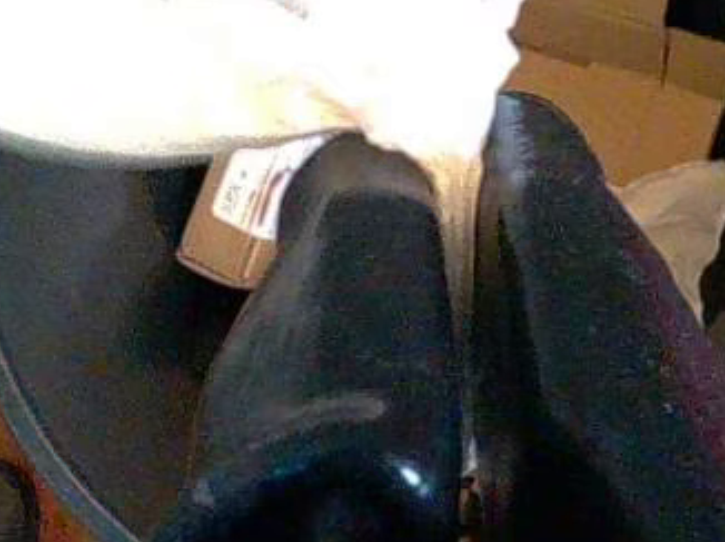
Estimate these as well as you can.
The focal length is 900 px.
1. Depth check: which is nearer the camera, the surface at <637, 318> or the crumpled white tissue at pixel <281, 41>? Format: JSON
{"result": "surface at <637, 318>"}
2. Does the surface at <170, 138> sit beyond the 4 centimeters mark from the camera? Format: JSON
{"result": true}
